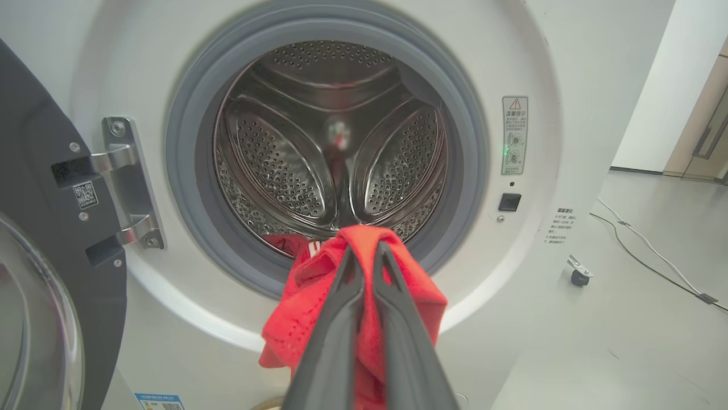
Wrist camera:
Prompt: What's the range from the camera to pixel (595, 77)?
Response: 225 mm

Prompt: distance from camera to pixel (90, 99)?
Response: 210 mm

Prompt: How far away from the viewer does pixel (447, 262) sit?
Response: 307 mm

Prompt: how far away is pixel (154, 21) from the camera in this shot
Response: 195 mm

